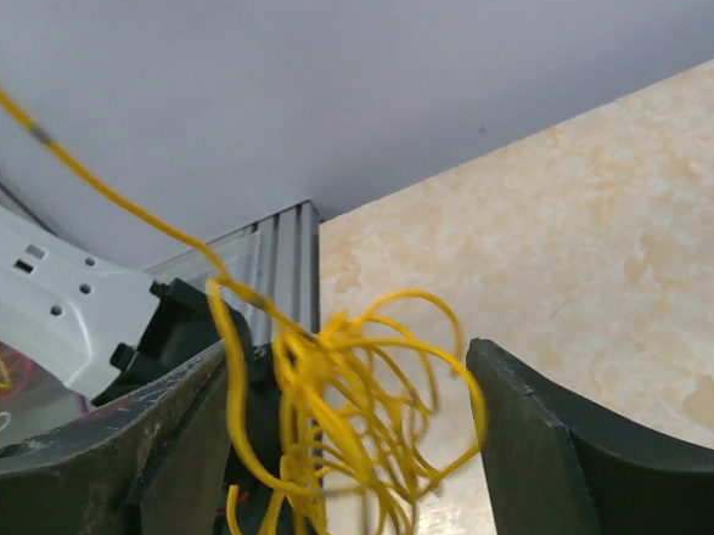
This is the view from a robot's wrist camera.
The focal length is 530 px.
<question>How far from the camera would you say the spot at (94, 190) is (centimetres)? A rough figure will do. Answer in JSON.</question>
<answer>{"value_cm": 61}</answer>
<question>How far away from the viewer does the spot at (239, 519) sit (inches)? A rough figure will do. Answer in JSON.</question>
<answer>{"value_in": 14}</answer>
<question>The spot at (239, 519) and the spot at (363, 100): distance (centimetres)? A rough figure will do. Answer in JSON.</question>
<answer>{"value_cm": 40}</answer>
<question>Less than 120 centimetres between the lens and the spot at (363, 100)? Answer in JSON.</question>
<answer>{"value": true}</answer>
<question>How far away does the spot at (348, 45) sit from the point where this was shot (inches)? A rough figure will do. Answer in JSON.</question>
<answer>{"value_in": 20}</answer>
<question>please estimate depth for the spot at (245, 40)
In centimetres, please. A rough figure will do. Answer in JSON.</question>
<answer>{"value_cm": 51}</answer>
